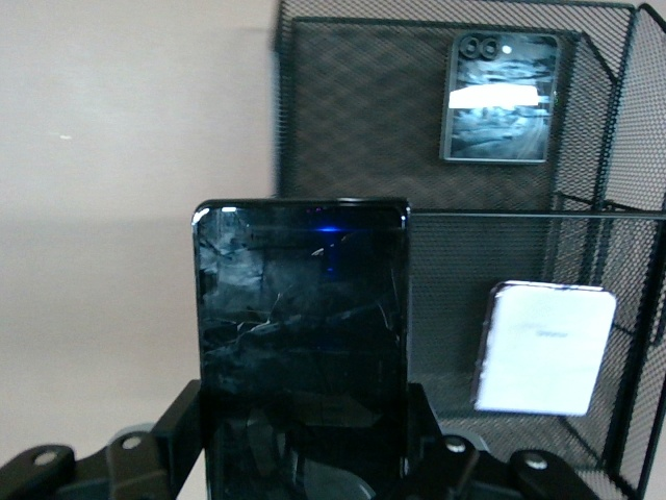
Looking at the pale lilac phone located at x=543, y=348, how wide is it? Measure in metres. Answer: roughly 0.075 metres
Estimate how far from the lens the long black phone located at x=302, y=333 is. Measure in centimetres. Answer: roughly 13.8 centimetres
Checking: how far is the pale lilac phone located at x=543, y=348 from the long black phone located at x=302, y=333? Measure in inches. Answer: roughly 7.0 inches
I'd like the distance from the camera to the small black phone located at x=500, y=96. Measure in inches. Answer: roughly 10.5 inches
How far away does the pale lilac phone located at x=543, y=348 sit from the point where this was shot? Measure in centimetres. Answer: roughly 24.5 centimetres
